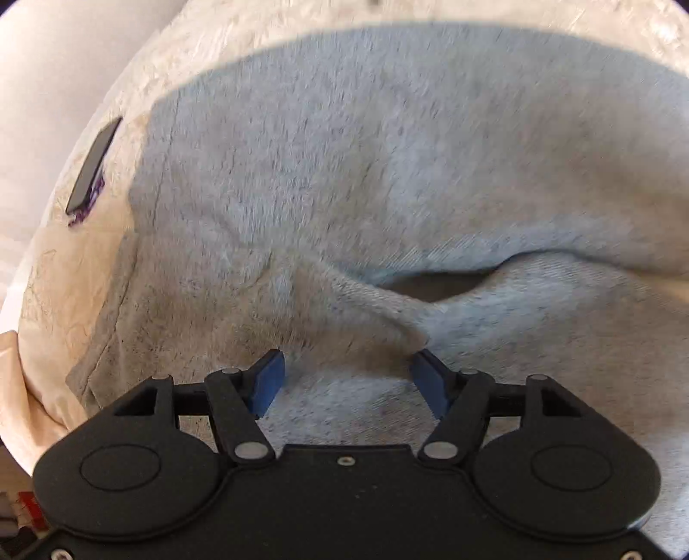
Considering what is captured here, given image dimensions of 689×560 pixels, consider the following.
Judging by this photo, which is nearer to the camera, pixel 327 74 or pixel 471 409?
pixel 471 409

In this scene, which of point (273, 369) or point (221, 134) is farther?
point (221, 134)

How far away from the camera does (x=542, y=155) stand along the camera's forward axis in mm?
161

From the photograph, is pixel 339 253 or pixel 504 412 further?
pixel 339 253

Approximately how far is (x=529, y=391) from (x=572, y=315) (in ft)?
0.281

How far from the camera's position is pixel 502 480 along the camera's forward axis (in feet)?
0.155

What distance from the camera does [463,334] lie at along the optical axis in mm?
146

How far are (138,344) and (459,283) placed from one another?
0.775ft

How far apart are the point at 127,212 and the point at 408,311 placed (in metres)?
0.325

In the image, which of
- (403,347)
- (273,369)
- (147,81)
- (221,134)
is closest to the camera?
(273,369)

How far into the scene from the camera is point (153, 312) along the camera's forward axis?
214mm

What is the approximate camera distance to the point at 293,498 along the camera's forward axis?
47 mm

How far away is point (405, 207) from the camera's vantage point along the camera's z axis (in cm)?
17.2

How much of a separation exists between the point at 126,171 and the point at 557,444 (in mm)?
455

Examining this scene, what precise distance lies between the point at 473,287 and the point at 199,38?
1.774 feet

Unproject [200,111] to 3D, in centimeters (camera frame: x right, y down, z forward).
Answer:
(-14.8, -16.9, 26.4)

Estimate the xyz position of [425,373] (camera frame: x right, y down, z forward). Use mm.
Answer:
(31, 38, 123)

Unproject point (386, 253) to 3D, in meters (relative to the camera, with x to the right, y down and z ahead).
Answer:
(0.020, -0.014, 0.166)

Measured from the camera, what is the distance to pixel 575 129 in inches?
6.20

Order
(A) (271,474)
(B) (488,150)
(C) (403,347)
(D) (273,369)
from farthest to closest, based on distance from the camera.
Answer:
1. (B) (488,150)
2. (C) (403,347)
3. (D) (273,369)
4. (A) (271,474)

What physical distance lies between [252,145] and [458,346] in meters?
0.203

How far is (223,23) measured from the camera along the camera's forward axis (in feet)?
1.165

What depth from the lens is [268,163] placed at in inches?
8.44
